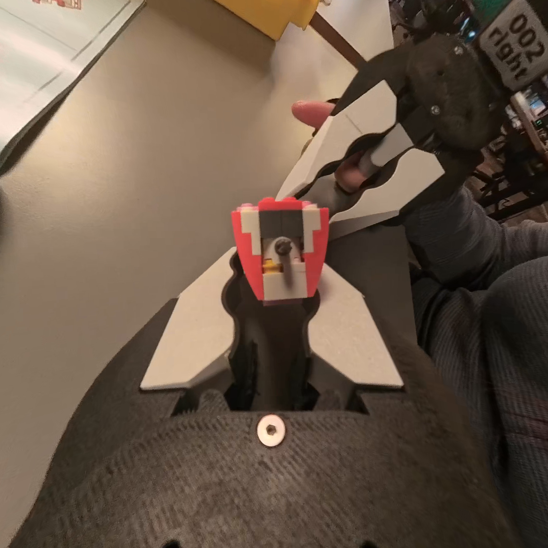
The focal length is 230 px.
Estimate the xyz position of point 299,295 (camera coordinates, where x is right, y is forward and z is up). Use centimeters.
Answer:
(0.9, 8.4, -0.8)

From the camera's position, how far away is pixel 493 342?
0.21 meters

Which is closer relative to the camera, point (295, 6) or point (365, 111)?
point (365, 111)

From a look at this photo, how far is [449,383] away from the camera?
0.21 m

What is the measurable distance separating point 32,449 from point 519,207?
266.5cm

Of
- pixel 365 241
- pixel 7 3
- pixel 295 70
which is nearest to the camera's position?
pixel 7 3

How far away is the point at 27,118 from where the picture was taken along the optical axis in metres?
0.12

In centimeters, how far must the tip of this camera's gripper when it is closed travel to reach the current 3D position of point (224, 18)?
26.6

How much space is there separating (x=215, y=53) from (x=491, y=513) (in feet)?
1.03

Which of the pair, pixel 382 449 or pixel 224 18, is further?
pixel 224 18

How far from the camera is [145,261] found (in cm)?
12.6

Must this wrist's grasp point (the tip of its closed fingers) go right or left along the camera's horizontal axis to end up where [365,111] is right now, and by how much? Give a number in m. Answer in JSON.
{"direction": "right", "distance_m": 0.054}

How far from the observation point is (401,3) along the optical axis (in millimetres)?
3454

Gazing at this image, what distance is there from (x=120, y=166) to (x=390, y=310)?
0.24 metres

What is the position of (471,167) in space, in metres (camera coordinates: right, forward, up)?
(0.126, 0.147, 0.068)

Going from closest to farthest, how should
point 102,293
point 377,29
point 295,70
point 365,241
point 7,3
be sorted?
point 102,293 → point 7,3 → point 365,241 → point 295,70 → point 377,29

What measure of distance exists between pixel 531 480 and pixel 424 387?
197 mm

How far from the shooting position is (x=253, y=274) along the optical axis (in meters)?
0.08

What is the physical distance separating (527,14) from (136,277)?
0.24 metres

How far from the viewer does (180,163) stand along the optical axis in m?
0.16

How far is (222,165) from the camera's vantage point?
174mm

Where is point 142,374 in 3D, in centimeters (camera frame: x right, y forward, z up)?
(-3.7, 6.5, -2.8)

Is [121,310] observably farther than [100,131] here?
No

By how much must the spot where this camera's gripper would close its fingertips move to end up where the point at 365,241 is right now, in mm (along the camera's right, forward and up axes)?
(93, 83, 18)

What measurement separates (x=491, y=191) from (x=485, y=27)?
3.44m

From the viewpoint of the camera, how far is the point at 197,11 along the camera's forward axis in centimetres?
21.9

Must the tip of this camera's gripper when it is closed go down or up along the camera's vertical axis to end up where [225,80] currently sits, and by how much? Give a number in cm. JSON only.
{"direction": "up", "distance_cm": 15.8}
